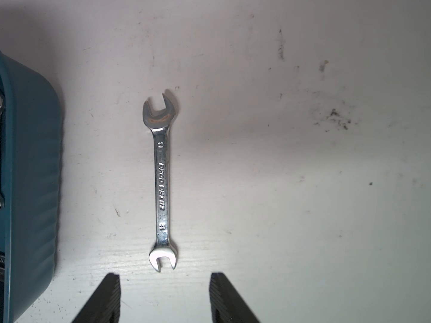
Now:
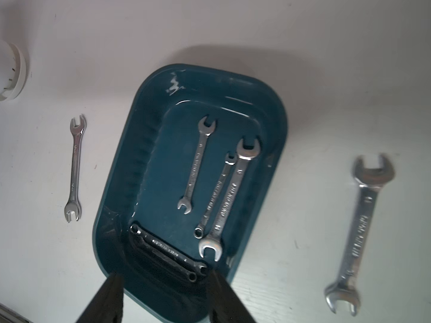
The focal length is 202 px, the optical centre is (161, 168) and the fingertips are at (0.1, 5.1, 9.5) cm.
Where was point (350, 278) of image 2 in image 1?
[164, 232]
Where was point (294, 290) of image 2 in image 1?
[127, 261]
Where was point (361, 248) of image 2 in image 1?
[165, 198]
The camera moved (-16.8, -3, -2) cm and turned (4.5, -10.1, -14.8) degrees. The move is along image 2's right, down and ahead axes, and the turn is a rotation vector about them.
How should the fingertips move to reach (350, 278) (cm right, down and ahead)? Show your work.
Match in image 1: (164, 232)
Lens distortion: small
Without the rotation = (164, 232) rotated by (-4.5, 10.1, 14.8) degrees = (181, 254)
Shift in x = 181 - 350 = -169 px
Pixels from centre = 181 - 161 = 20 px
Depth = (focal length · move right - pixels from centre · move ahead) / shift = (202 · (-16.8) - 20 · (-2)) / (-169) = (-3393.6 - (-40)) / (-169) = -3353.6 / (-169) = 19.8 cm
Right of the camera ≈ 18.6 cm
Down from the camera ≈ 10.1 cm
Offset = (right, down, depth) - fingertips = (18.6, 10.1, 19.8) - (0.1, 5.1, 9.5) = (18.5, 5.0, 10.3) cm
Would closing now pinch that exact spot? no
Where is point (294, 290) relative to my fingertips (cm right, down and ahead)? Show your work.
Match in image 1: (127, 261)
Lens distortion: small
Without the rotation = (127, 261) rotated by (-4.5, 10.1, 14.8) degrees = (137, 271)
Shift in x = 137 - 294 = -157 px
Pixels from centre = 137 - 161 = -24 px
Depth = (focal length · move right - pixels from centre · move ahead) / shift = (202 · (-16.8) - (-24) · (-2)) / (-157) = (-3393.6 - 48) / (-157) = -3441.6 / (-157) = 21.9 cm
Right of the camera ≈ 14.5 cm
Down from the camera ≈ 12.4 cm
Offset = (right, down, depth) - fingertips = (14.5, 12.4, 21.9) - (0.1, 5.1, 9.5) = (14.4, 7.3, 12.4) cm
Would closing now pinch that exact spot? no
